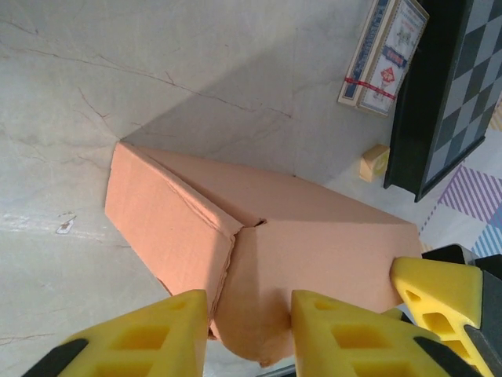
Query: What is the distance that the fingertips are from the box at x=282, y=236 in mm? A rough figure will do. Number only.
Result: 24
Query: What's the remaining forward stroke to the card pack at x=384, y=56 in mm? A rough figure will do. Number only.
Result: 190
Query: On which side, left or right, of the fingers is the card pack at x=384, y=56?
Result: right
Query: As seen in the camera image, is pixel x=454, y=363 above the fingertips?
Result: no
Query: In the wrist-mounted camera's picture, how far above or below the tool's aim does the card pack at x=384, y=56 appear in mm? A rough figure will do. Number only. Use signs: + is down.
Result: -61
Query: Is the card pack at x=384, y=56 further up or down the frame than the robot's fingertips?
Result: up
